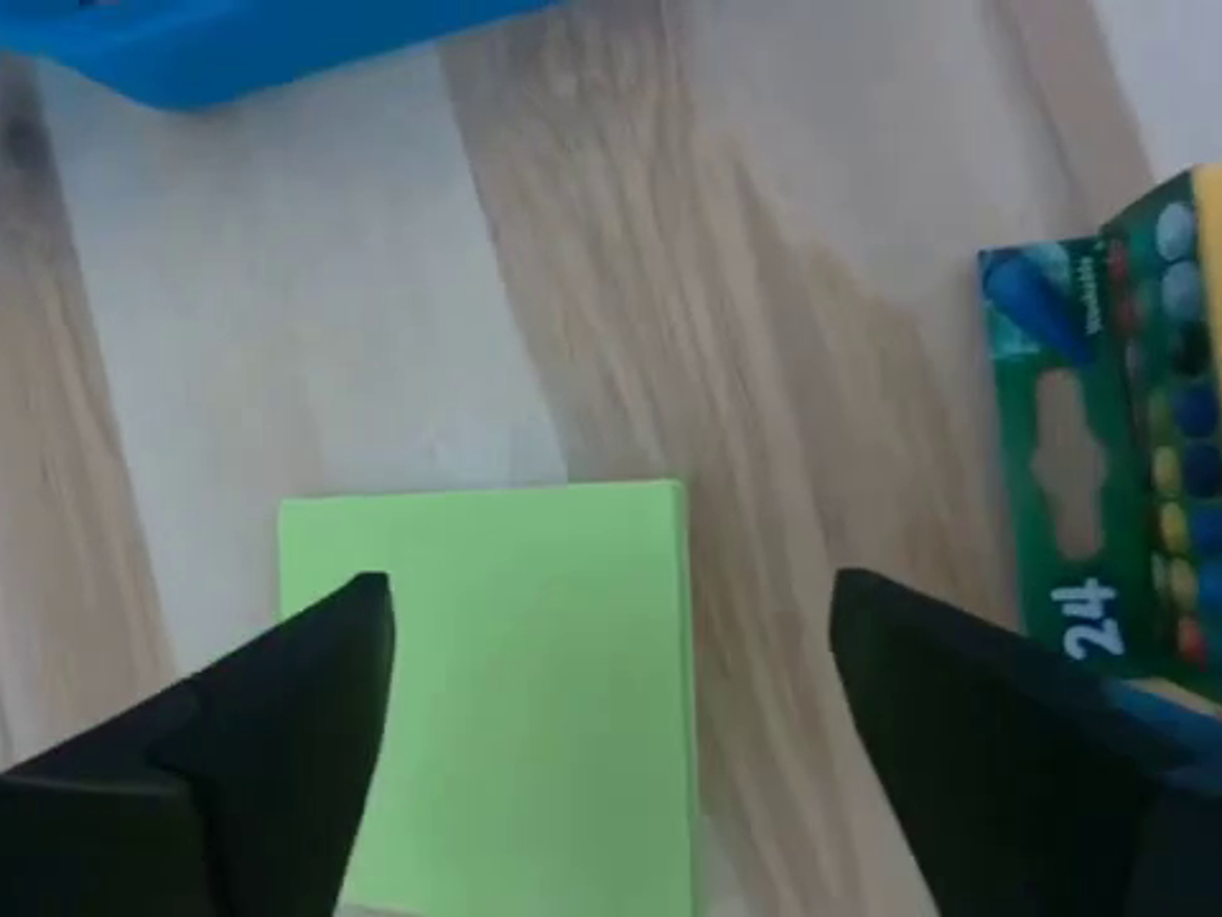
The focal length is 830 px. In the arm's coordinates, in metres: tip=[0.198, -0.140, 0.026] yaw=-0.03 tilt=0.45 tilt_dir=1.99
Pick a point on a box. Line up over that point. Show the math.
Box: pixel (1164, 319)
Spot straight below the gripper: (632, 589)
Gap right in the image ≈ 0.076 m
Gap up in the image ≈ 0.039 m
Image right, in the arm's axes = (cos(yaw), sin(yaw)) = (cos(-0.03), sin(-0.03)) = (1.000, -0.030)
Image up, in the arm's axes = (-sin(yaw), cos(yaw)) = (0.030, 1.000)
Move = gap right × image right + gap up × image up = 0.076 × (1.000, -0.030) + 0.039 × (0.030, 1.000) = (0.077, 0.037) m
New position = tip + move = (0.198, -0.140) + (0.077, 0.037) = (0.275, -0.103) m
Length of the move = √(0.077² + 0.037²) = 0.085 m
Already lined up (within 0.02 m)? 0.085 ≥ 0.02, so no
